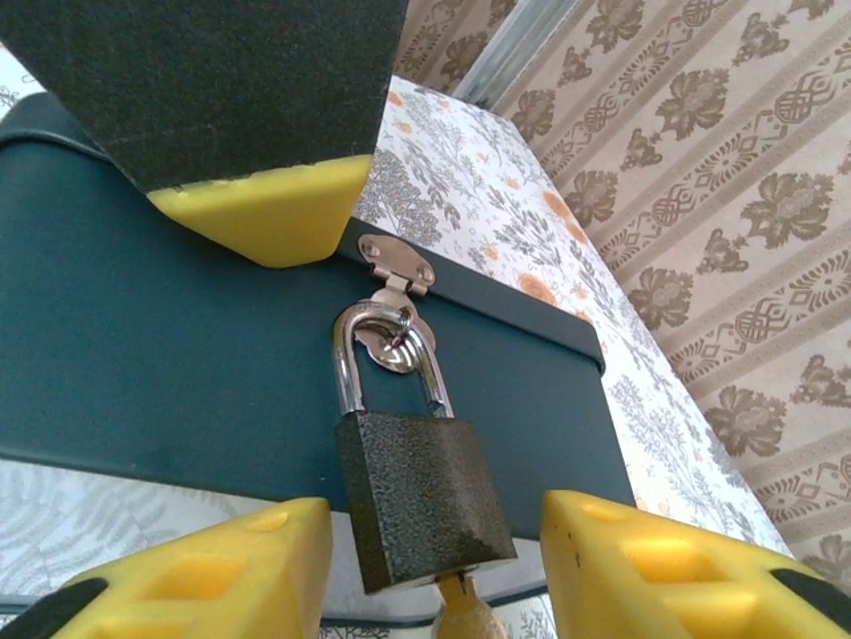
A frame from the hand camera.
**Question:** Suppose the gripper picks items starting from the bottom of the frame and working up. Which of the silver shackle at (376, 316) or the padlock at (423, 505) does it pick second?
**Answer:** the silver shackle

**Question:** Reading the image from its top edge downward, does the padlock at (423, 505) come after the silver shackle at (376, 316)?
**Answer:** yes

